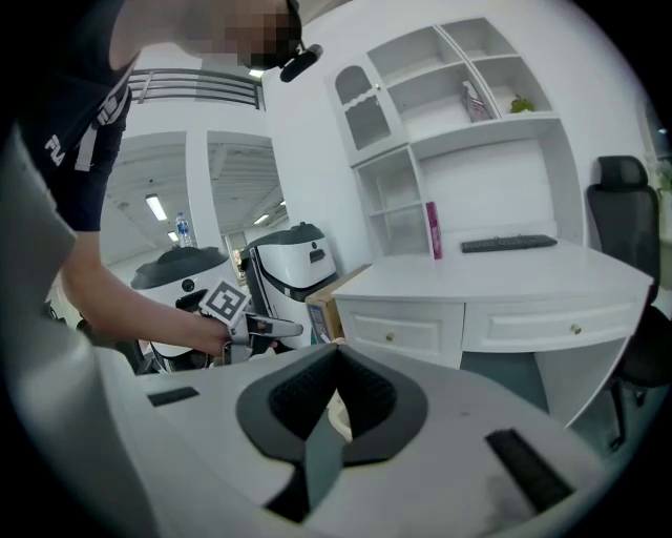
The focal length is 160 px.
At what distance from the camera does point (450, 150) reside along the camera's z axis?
631 mm

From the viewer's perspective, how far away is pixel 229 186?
2.94m

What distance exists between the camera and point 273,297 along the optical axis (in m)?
1.06

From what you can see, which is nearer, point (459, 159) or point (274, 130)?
point (459, 159)

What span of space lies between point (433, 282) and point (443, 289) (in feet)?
0.20

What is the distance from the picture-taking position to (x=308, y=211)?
60.48 inches

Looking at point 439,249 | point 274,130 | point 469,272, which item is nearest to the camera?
point 469,272

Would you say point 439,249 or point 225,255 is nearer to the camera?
point 439,249

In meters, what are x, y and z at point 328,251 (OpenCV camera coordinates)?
(-0.069, -0.092, 1.265)

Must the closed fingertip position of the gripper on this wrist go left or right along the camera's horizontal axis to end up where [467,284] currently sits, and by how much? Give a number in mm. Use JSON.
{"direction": "right", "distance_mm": 349}

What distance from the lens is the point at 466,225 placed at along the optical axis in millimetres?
722

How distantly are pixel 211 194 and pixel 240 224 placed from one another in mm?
5277

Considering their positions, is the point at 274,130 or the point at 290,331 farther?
the point at 274,130

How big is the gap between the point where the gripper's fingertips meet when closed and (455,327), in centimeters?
38.7

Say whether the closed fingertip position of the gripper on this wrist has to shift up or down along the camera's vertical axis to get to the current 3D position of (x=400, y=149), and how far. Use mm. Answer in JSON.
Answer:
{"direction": "up", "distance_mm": 552}

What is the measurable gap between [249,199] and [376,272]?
15.650 feet

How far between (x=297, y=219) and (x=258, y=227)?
230.09 inches

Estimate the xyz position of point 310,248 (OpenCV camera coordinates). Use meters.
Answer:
(-0.187, -0.103, 1.101)

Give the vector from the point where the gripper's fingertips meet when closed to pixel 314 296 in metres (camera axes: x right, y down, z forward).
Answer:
(-0.106, 0.118, 0.679)

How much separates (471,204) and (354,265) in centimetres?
95.1

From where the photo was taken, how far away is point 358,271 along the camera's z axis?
109.9 cm

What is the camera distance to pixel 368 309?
1.546 feet

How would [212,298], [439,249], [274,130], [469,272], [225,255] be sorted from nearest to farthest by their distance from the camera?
[212,298], [469,272], [439,249], [225,255], [274,130]

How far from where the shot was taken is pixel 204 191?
1.17 m

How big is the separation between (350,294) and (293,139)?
171.9 cm

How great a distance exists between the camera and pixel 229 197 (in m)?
3.45

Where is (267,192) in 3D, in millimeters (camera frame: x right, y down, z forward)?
(-1981, -2003, 4077)
